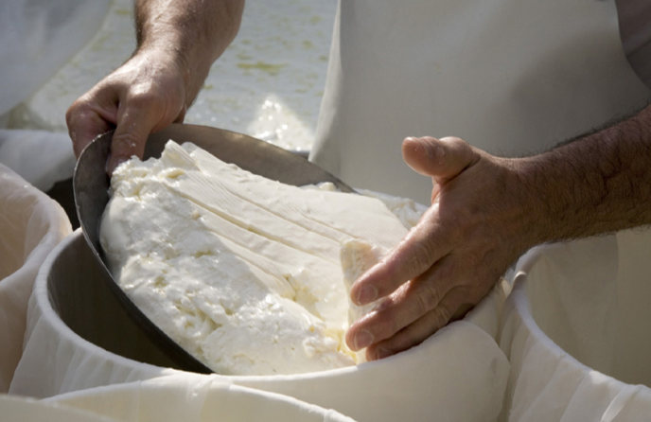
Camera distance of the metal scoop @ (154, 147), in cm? 81.8 cm
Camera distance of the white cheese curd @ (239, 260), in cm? 66.9 cm
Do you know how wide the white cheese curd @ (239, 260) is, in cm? 17.8 cm
